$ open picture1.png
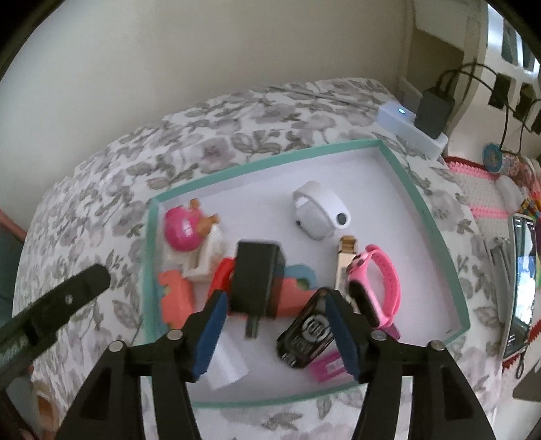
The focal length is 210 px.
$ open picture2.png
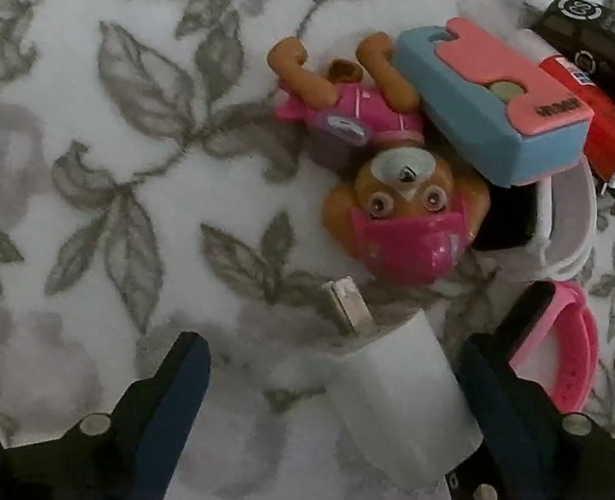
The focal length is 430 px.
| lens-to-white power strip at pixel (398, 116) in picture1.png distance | 247 millimetres |
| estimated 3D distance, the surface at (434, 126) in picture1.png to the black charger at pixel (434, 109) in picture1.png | 27 millimetres |
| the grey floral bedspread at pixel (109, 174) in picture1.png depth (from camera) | 351 millimetres |
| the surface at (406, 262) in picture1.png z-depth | 174 millimetres |
